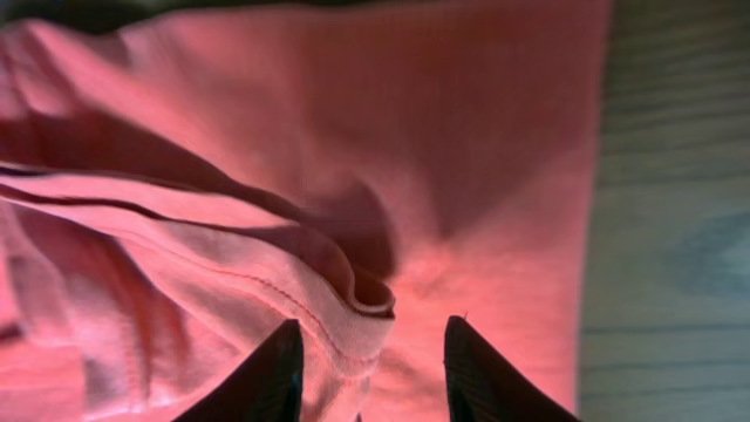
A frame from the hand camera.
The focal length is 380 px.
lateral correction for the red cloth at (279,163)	left
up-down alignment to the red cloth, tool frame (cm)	up 2.9
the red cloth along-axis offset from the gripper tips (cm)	6.0
